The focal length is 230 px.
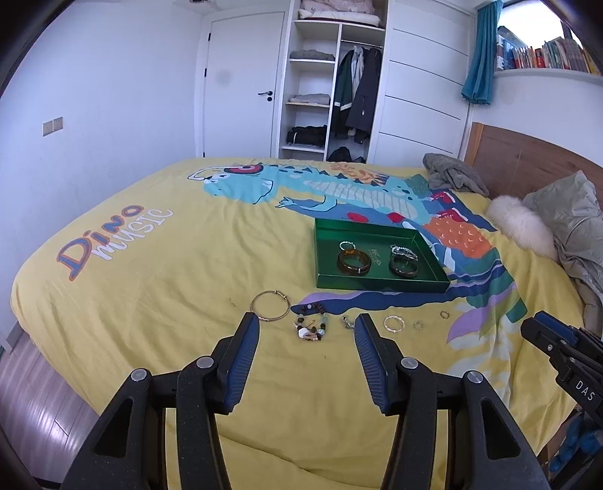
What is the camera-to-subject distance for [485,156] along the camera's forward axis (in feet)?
3.397

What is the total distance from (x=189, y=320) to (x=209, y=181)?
710 mm

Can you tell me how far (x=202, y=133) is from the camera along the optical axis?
218.1cm

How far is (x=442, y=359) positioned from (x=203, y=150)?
2834 mm

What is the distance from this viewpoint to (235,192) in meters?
0.777

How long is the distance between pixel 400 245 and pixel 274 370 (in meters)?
0.461

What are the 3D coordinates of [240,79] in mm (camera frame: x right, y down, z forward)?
(-679, -1823, 1799)

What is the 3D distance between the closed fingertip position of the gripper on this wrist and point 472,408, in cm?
9.9

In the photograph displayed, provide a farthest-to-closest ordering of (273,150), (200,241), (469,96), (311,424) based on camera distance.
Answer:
(273,150) → (469,96) → (200,241) → (311,424)

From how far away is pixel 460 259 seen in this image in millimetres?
540

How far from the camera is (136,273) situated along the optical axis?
1.297 feet

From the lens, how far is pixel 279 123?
5.108 feet

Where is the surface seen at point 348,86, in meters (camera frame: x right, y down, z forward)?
(0.321, -1.301, 1.410)

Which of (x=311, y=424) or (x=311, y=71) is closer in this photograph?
(x=311, y=424)

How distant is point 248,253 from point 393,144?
60.32 inches

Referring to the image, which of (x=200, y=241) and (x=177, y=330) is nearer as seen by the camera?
(x=177, y=330)

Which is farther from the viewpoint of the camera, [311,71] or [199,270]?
[311,71]

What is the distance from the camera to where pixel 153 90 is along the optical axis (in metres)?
1.315

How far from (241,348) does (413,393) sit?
0.067m

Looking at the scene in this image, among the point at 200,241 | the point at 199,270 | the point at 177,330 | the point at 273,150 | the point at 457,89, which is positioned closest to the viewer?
the point at 177,330

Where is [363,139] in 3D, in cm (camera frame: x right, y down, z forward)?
(47.9, -98.7, 173.3)

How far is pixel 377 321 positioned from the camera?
39.0 cm

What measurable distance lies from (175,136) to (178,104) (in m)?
0.354

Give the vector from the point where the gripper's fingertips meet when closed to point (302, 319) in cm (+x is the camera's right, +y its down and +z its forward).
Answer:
(-0.8, 7.1, 25.5)

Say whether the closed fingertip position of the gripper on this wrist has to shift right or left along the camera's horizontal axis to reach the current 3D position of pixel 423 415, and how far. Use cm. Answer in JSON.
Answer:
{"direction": "right", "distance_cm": 3.4}

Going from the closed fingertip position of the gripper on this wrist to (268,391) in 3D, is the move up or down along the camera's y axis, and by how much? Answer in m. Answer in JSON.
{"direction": "down", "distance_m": 0.148}

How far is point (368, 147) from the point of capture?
5.257 feet
